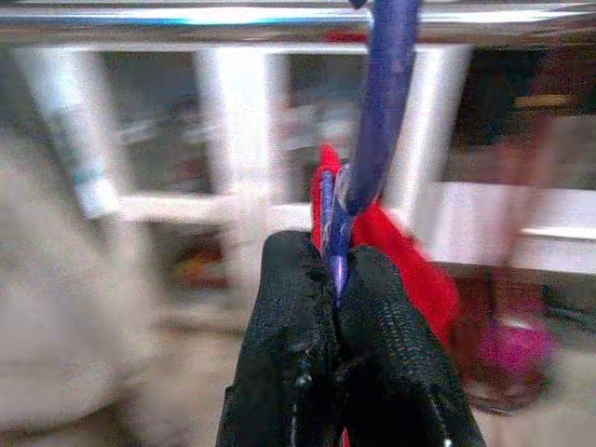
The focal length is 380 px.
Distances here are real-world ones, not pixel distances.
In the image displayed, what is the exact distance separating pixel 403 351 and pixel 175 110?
32.62 inches

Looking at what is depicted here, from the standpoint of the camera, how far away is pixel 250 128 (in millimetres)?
737

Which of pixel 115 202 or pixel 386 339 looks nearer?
pixel 386 339

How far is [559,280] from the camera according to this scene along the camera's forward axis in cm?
82.8

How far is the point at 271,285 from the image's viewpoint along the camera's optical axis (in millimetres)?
70

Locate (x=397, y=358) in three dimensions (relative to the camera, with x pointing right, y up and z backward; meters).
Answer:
(0.015, -0.022, -0.058)

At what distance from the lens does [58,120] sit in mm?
820

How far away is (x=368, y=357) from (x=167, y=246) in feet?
3.16

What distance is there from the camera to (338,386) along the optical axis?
0.202 feet

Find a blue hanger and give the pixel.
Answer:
[381,120]

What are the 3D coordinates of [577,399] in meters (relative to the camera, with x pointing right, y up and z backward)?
(0.668, -0.431, -0.903)

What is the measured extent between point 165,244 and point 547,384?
1014 mm

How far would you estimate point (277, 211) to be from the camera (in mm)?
840

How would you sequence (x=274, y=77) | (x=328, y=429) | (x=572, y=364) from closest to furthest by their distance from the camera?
(x=328, y=429), (x=274, y=77), (x=572, y=364)

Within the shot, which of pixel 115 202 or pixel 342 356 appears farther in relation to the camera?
pixel 115 202

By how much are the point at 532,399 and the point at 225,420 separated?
1.10 metres

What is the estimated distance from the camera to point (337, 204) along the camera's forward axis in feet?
0.25

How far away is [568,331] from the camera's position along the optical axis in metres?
0.97
